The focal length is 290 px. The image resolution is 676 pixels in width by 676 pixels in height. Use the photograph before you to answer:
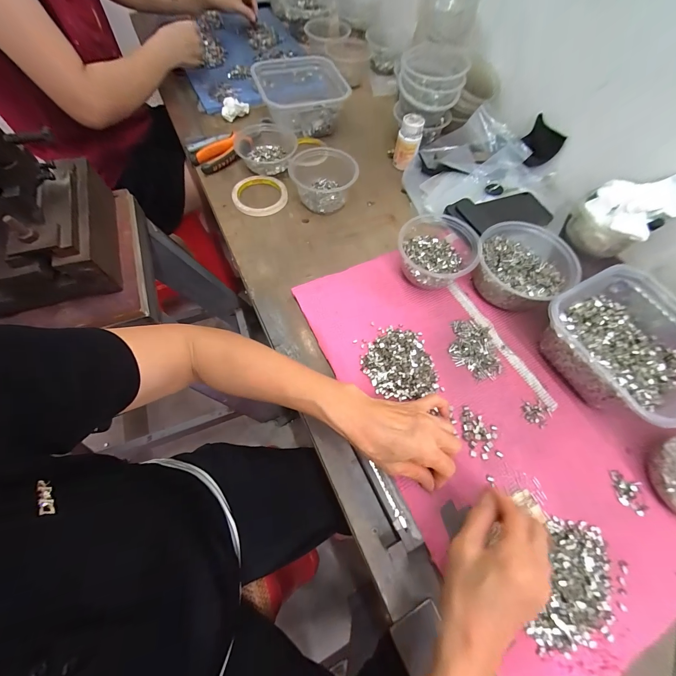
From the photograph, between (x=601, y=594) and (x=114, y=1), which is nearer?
(x=601, y=594)

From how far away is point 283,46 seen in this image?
776mm

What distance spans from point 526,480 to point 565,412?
0.355 feet

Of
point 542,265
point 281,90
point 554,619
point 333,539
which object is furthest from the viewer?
point 333,539

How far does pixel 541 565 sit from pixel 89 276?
2.068 ft

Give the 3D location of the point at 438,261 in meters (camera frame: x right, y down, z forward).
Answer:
(0.149, -0.115, 0.438)

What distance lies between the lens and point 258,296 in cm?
44.4

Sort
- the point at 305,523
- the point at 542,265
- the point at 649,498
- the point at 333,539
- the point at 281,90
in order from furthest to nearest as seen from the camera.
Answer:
the point at 333,539 > the point at 281,90 > the point at 305,523 > the point at 542,265 > the point at 649,498

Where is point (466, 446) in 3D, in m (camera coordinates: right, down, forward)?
(0.154, 0.131, 0.352)

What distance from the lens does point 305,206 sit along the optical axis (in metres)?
0.53

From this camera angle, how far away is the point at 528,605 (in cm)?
21.6

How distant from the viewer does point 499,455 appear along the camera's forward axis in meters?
0.35

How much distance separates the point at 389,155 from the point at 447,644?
71.6cm

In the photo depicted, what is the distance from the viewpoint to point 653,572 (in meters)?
0.30

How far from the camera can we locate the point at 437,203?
0.54m

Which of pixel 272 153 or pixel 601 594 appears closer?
pixel 601 594

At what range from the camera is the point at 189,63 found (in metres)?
0.64

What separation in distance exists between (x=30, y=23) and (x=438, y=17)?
0.68 meters

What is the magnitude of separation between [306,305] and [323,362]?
0.290 ft

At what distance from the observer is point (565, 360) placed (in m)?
0.37

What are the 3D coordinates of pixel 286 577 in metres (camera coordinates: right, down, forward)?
(-0.109, 0.505, 0.617)

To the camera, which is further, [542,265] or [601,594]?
[542,265]

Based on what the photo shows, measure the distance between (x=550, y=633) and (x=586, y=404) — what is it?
248 mm
